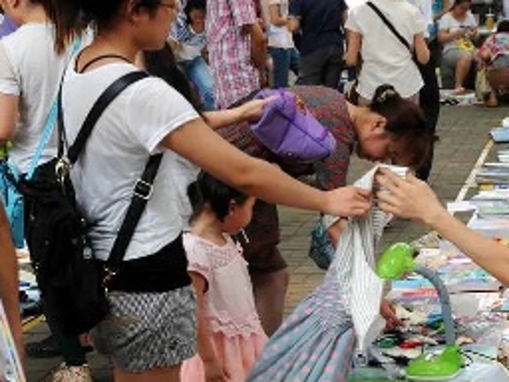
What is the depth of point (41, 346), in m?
6.727
